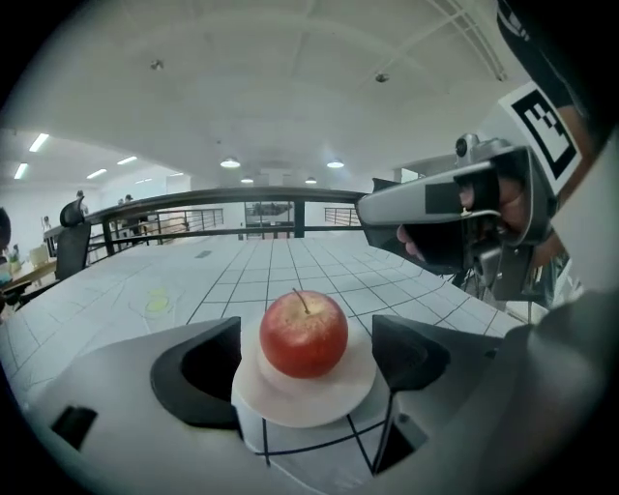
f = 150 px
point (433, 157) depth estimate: 89.6 in
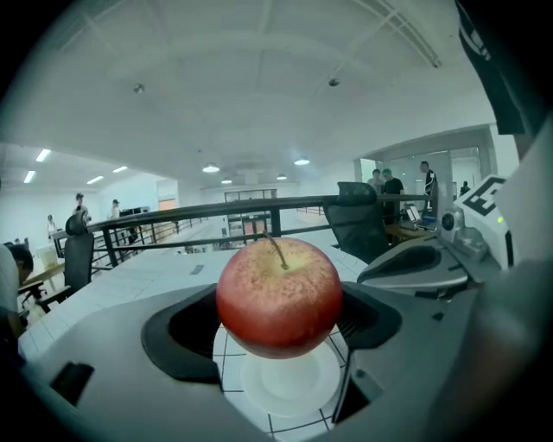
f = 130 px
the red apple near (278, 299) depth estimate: 2.4 in
